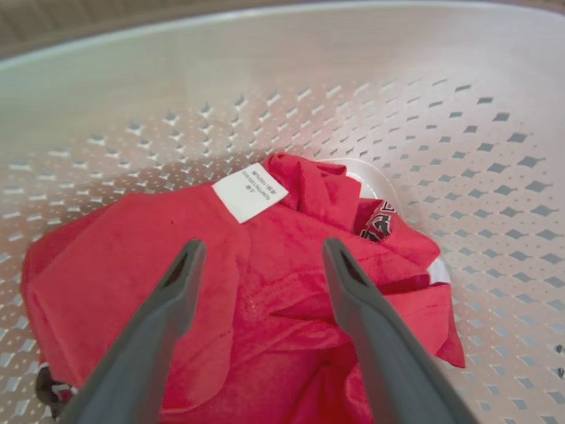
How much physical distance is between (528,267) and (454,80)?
10.1cm

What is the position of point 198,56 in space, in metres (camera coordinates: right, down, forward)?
(-0.027, -0.051, 0.093)

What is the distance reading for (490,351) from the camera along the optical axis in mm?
170

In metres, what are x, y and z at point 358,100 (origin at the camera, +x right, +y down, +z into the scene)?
(0.038, -0.056, 0.149)

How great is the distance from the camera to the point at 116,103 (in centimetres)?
9.7

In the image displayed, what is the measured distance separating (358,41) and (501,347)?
17.8 cm

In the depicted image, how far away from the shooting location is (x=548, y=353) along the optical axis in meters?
0.145

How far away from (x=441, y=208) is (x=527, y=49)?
92mm

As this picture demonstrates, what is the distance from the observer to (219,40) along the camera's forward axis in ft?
0.292

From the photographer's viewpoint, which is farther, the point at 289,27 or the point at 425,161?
the point at 425,161

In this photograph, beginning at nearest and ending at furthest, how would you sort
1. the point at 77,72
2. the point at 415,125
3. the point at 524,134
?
the point at 77,72 → the point at 524,134 → the point at 415,125

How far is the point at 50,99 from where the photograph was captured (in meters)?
0.083

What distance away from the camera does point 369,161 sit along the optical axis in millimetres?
198

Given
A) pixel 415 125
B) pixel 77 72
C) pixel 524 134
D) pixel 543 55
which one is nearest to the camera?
pixel 77 72

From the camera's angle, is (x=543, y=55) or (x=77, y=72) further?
(x=543, y=55)

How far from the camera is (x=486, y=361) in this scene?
0.560 ft

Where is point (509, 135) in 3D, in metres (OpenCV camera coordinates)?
(0.103, -0.035, 0.137)

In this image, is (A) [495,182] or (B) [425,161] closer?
(A) [495,182]

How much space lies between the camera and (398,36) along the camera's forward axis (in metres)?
0.110

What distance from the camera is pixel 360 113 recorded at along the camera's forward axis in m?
0.160

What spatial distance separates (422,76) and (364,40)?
0.039 meters

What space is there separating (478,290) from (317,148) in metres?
0.130
